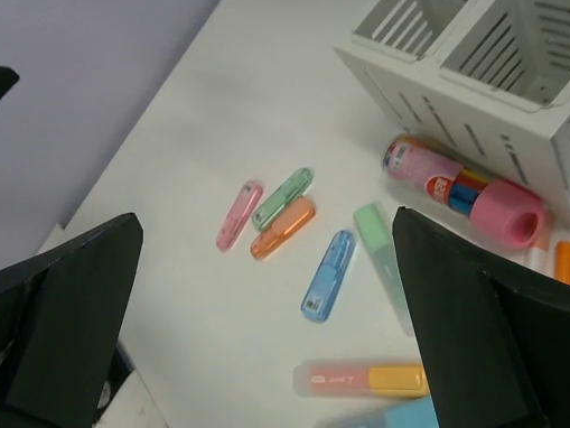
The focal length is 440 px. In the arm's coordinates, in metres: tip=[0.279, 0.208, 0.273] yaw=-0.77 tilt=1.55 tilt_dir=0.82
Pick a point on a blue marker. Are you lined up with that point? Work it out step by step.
Blue marker: at (318, 301)
Going straight down, the gripper lands at: (477, 367)
Gap right in the picture ≈ -0.118 m
Gap up in the picture ≈ 0.069 m
Picture right, in the arm's axes = (cos(yaw), sin(yaw)) = (cos(-0.77), sin(-0.77)) = (0.718, -0.696)
Picture up, in the arm's axes = (-sin(yaw), cos(yaw)) = (0.696, 0.718)
Move = gap right × picture right + gap up × picture up = -0.118 × (0.718, -0.696) + 0.069 × (0.696, 0.718) = (-0.037, 0.132) m
Goal = tip + move = (0.279, 0.208) + (-0.037, 0.132) = (0.242, 0.340) m
Distance to move = √((-0.037)² + 0.132²) = 0.137 m
Lined up (within 0.02 m)? 0.137 ≥ 0.02, so no
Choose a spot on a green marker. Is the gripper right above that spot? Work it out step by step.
Green marker: at (373, 229)
Going straight down, the gripper lands at: (477, 367)
Gap right in the picture ≈ -0.054 m
Gap up in the picture ≈ 0.119 m
Picture right, in the arm's axes = (cos(yaw), sin(yaw)) = (cos(-0.77), sin(-0.77)) = (0.718, -0.696)
Picture up, in the arm's axes = (-sin(yaw), cos(yaw)) = (0.696, 0.718)
Move = gap right × picture right + gap up × picture up = -0.054 × (0.718, -0.696) + 0.119 × (0.696, 0.718) = (0.044, 0.123) m
Goal = tip + move = (0.279, 0.208) + (0.044, 0.123) = (0.323, 0.331) m
Distance to move = √(0.044² + 0.123²) = 0.131 m
Lined up (within 0.02 m)? 0.131 ≥ 0.02, so no
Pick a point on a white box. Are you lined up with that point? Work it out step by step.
White box: at (502, 58)
Going straight down, the gripper lands at: (477, 367)
Gap right in the picture ≈ 0.092 m
Gap up in the picture ≈ 0.177 m
Picture right, in the arm's axes = (cos(yaw), sin(yaw)) = (cos(-0.77), sin(-0.77)) = (0.718, -0.696)
Picture up, in the arm's axes = (-sin(yaw), cos(yaw)) = (0.696, 0.718)
Move = gap right × picture right + gap up × picture up = 0.092 × (0.718, -0.696) + 0.177 × (0.696, 0.718) = (0.189, 0.063) m
Goal = tip + move = (0.279, 0.208) + (0.189, 0.063) = (0.468, 0.271) m
Distance to move = √(0.189² + 0.063²) = 0.199 m
Lined up (within 0.02 m)? 0.199 ≥ 0.02, so no
